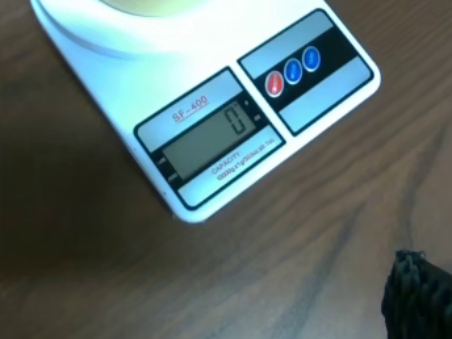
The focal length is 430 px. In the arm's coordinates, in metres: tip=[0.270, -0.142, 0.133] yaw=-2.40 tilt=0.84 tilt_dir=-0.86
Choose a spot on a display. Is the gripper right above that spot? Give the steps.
Display: at (213, 133)
Spot straight below the gripper: (176, 295)
Gap right in the image ≈ 0.018 m
Gap up in the image ≈ 0.084 m
Image right, in the arm's axes = (cos(yaw), sin(yaw)) = (cos(-2.40), sin(-2.40)) = (-0.737, -0.675)
Image up, in the arm's axes = (-sin(yaw), cos(yaw)) = (0.675, -0.737)
Move = gap right · image right + gap up · image up = 0.018 · (-0.737, -0.675) + 0.084 · (0.675, -0.737) = (0.043, -0.074) m
Target = tip + move = (0.270, -0.142) + (0.043, -0.074) = (0.313, -0.216) m
Distance to move = √(0.043² + (-0.074)²) = 0.086 m
Lined up (within 0.02 m)? 0.086 ≥ 0.02, so no
